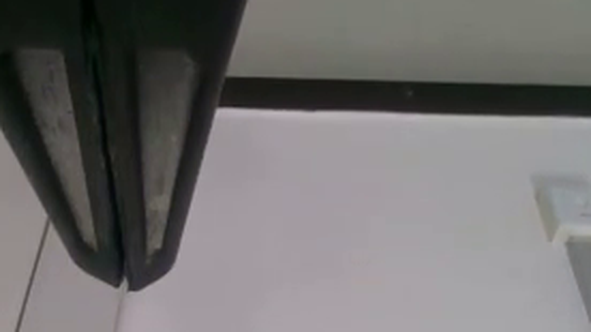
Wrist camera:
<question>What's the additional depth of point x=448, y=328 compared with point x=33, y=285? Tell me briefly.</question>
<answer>By about 343 mm.</answer>
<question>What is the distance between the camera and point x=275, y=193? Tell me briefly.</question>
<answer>Roughly 1008 mm.</answer>
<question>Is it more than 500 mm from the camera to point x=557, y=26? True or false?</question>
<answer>True</answer>
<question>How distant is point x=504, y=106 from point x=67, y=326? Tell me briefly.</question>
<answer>Somewhere around 772 mm.</answer>
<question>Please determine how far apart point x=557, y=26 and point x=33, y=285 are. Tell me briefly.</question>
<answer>About 891 mm, straight-line.</answer>
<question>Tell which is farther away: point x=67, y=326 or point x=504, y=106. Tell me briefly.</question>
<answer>Point x=504, y=106 is the farther one.</answer>
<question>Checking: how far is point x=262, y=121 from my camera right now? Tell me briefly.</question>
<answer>Roughly 1113 mm from the viewpoint.</answer>
